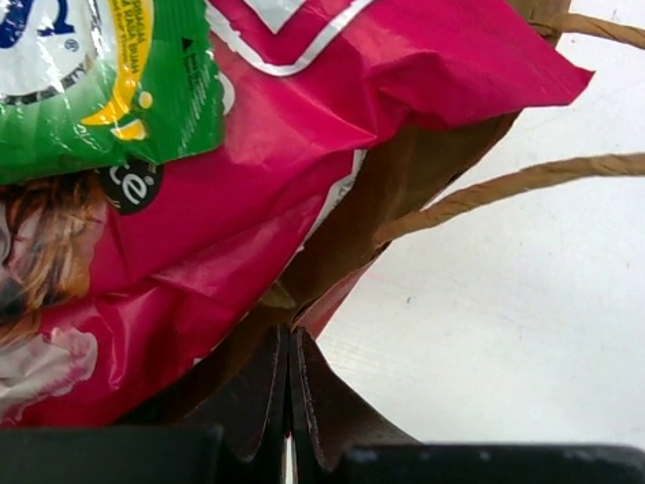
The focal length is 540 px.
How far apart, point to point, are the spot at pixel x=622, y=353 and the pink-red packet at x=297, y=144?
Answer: ~44.5 centimeters
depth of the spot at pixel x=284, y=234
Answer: ~13.5 centimeters
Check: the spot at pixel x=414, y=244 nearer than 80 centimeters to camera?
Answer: yes
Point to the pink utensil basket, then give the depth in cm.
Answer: I can't spot any pink utensil basket.
